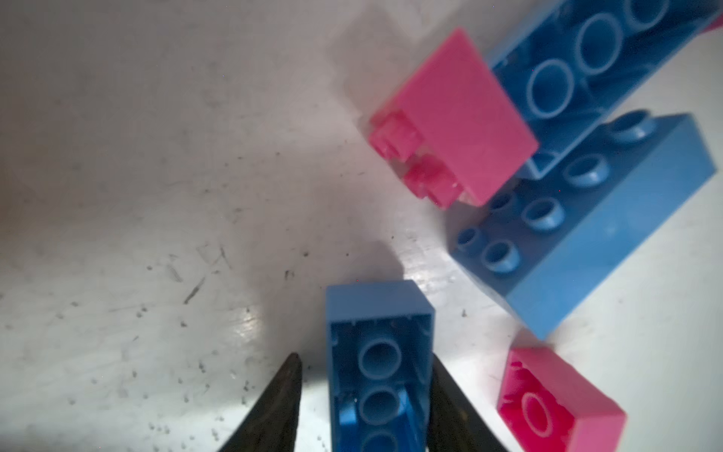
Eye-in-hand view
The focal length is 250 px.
If the blue brick @ (x=651, y=171) were slid straight up to the top edge of the photo, would it still be in the left half? no
Suppose the gripper picks items starting from the bottom of the frame and working up. Which of the pink lego @ (x=558, y=415) or the small blue lego @ (x=586, y=49) does it pick first? the pink lego
